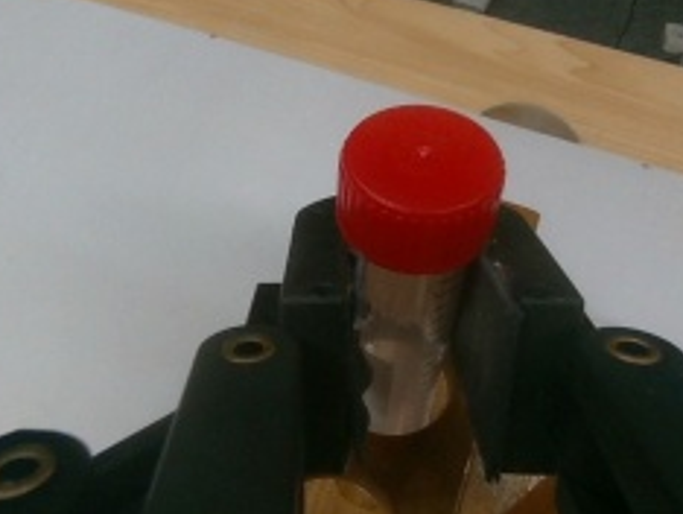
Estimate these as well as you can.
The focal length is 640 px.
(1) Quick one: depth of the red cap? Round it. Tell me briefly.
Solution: The red cap has a depth from the camera of 6 cm.
